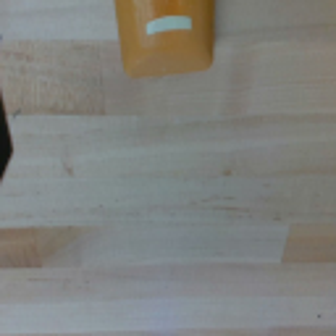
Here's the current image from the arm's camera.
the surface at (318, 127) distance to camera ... 0.21 meters
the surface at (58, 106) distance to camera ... 0.20 meters
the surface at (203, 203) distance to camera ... 0.24 meters
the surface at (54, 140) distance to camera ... 0.21 meters
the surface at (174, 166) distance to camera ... 0.22 meters
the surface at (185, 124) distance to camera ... 0.21 meters
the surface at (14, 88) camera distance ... 0.19 meters
